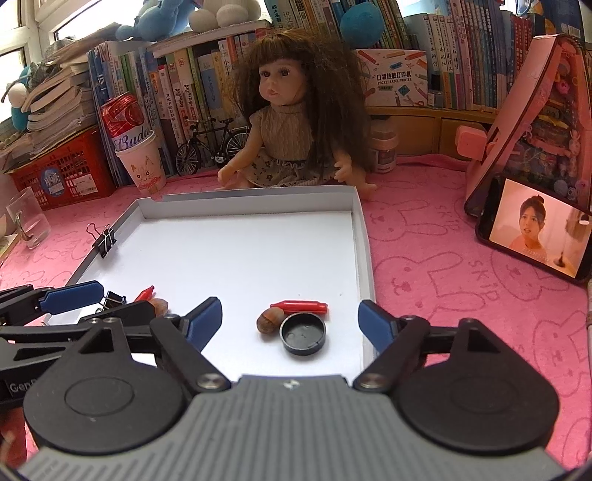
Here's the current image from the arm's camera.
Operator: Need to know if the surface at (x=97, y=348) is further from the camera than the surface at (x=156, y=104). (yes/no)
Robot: No.
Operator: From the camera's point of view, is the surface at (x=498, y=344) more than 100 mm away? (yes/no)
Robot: No.
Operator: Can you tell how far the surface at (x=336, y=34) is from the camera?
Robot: 373 mm.
